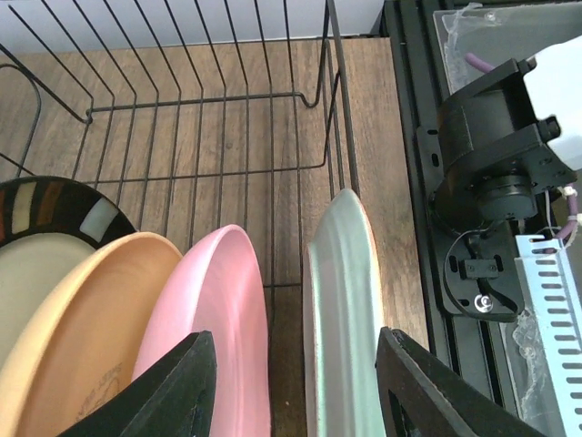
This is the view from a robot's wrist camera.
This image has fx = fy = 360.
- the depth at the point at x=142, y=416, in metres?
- ~0.056 m
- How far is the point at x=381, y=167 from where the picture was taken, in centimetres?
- ~37.8 cm
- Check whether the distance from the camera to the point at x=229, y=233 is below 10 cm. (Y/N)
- N
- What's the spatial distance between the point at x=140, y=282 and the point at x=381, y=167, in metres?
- ~0.263 m
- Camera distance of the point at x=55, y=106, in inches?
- ~17.2 in
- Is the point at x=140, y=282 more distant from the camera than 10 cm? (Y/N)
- Y
